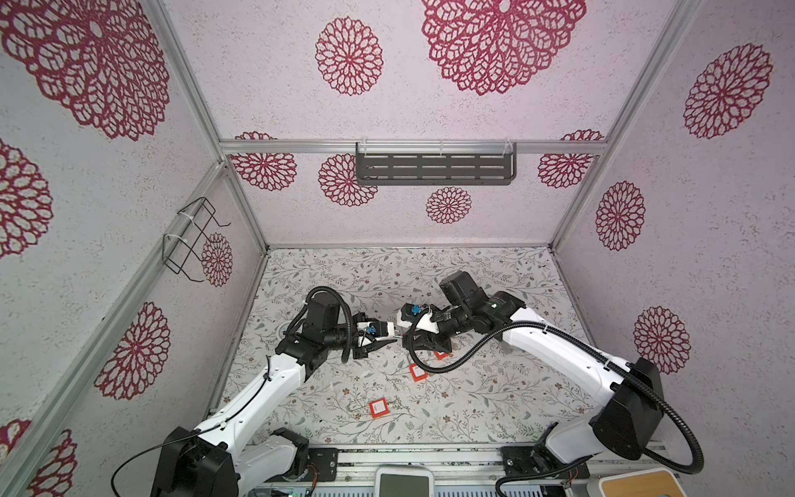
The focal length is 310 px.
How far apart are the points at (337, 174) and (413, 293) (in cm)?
48.3
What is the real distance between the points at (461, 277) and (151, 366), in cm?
72.9
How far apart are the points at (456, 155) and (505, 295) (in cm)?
56.1
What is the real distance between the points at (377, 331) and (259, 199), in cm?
75.9
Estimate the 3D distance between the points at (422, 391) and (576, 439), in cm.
40.2
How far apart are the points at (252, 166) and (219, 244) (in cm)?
27.5
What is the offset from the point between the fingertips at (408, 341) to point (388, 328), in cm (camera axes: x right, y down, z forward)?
-4.4, -4.8, -10.7
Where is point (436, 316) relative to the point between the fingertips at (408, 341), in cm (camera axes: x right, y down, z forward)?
5.6, -7.3, -9.8
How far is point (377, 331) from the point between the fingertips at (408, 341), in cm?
14.7
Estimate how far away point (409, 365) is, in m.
0.917
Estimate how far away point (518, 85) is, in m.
0.832
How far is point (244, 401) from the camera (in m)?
0.472
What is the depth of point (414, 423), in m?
0.823
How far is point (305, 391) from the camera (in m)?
0.875
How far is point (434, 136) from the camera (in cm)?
93.8
